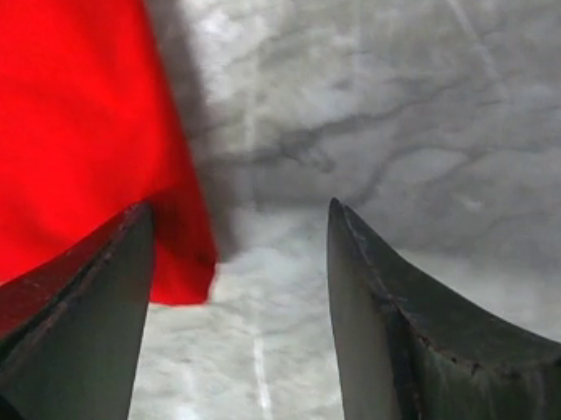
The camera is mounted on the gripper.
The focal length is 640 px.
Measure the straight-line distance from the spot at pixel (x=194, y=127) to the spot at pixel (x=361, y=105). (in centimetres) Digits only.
4.0
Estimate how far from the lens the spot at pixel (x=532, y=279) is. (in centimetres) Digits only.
14.7
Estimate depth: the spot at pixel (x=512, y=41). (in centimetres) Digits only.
12.1
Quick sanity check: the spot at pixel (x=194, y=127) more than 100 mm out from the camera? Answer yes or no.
yes
